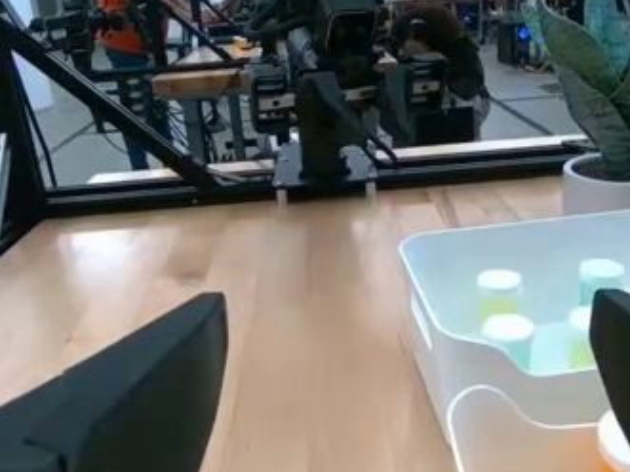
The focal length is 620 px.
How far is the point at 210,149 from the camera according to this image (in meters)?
2.119

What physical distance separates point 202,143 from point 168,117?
140 millimetres

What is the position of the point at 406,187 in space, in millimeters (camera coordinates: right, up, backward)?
(113, 60, -750)

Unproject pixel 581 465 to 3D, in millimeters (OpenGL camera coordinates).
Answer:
(118, -102, -268)

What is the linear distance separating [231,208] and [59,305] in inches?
9.72

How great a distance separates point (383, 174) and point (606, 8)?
0.328 metres

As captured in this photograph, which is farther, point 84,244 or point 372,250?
point 84,244

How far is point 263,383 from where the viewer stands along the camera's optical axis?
40.8 centimetres

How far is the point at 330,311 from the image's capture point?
488mm

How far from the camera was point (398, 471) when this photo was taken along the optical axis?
0.324 metres

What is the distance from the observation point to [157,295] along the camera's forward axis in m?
0.544

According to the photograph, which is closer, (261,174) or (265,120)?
(265,120)

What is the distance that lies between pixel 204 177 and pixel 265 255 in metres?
0.201

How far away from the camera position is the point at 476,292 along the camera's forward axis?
418mm

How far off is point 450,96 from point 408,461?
36.8 cm

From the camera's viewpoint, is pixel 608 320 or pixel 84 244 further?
pixel 84 244

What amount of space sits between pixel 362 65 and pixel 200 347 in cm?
49.1

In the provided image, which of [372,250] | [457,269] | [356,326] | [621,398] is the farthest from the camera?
[372,250]

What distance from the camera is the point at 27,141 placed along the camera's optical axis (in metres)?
0.737

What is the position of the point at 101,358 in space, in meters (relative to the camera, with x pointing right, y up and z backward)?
(-0.027, -0.015, -0.080)

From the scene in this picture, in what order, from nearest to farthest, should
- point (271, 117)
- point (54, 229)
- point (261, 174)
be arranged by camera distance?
1. point (271, 117)
2. point (54, 229)
3. point (261, 174)

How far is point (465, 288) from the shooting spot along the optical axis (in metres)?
0.417

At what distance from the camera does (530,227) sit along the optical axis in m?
0.411
